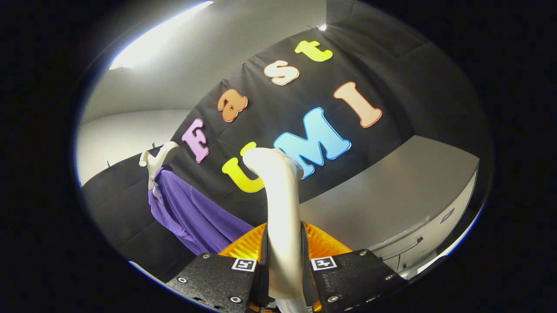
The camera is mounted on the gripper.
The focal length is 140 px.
need distance the surface at <261, 206> to the surface at <318, 152>
Use mm. Digits only.
519

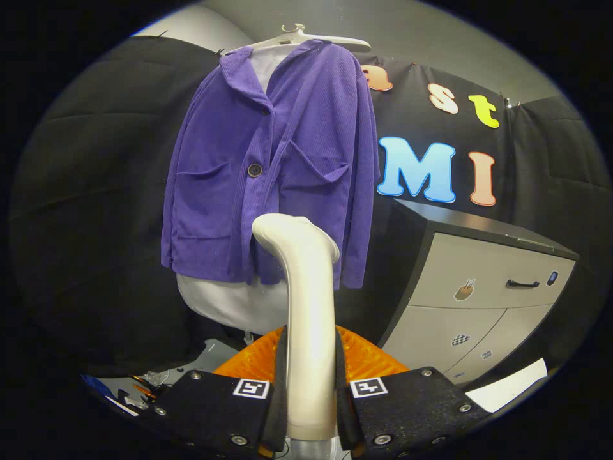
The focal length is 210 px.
need distance the steamer seen at <306, 306> to the surface at <412, 114>
Use mm. Digits only.
1023

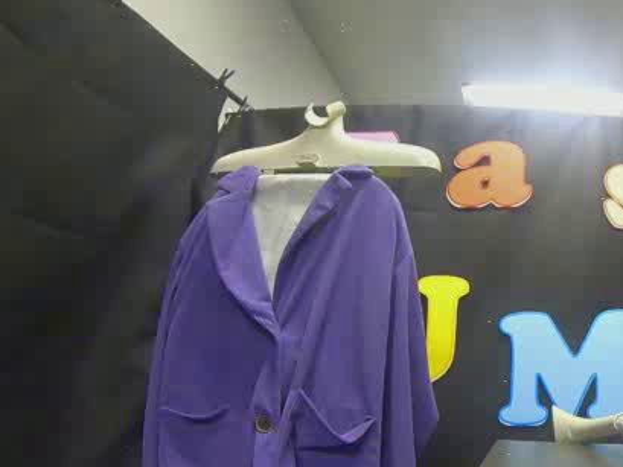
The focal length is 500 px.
need distance the purple jacket seen at <288, 376> to the surface at <402, 49>
Use mm. Digits only.
2964

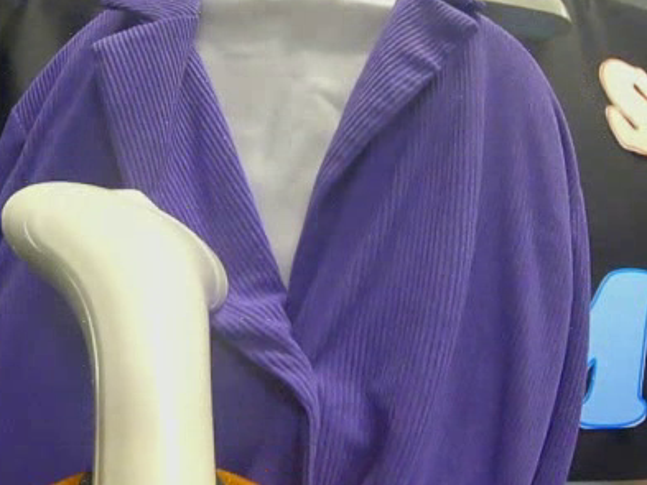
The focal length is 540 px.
need distance the purple ribbed corduroy jacket seen at <399, 288> to the cream-white plastic garment steamer seen at <144, 420>
Use mm. Digits only.
166

